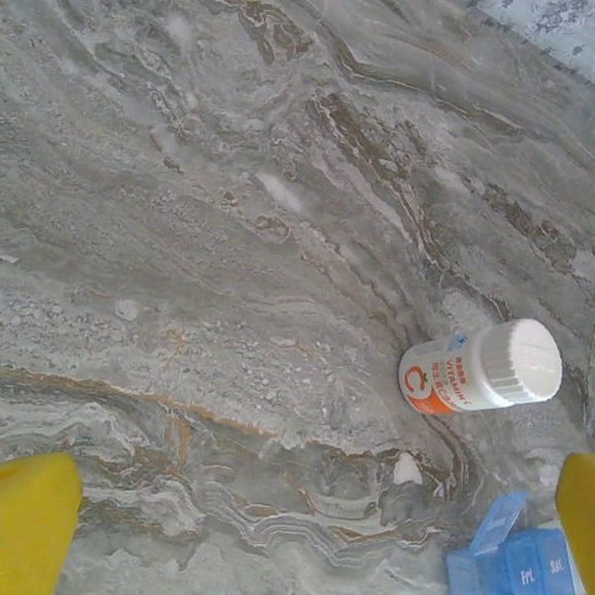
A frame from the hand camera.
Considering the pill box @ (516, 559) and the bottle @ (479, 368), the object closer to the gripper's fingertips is the bottle.
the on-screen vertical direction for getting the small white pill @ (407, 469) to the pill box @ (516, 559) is down
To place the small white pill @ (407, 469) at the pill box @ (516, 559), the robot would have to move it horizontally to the right in the image.
